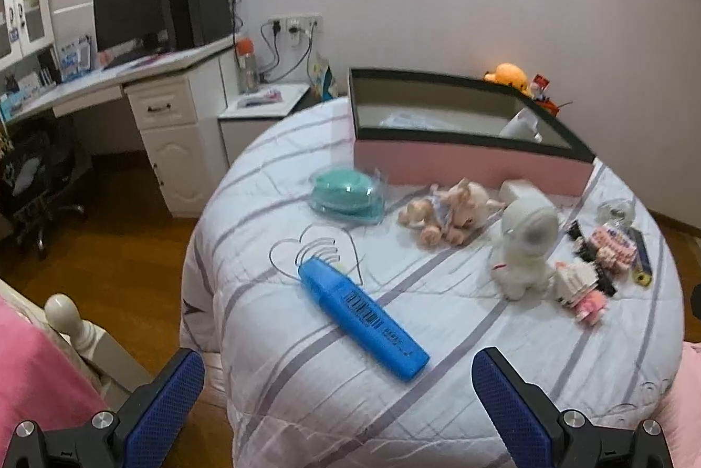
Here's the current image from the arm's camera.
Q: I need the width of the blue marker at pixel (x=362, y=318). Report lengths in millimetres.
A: approx. 26 millimetres
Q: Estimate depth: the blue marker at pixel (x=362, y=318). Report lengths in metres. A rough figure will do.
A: approx. 0.19 metres
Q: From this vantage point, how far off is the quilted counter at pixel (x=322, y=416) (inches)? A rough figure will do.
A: approx. 7 inches
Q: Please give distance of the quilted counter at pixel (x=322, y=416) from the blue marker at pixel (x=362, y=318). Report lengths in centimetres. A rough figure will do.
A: approx. 6 centimetres
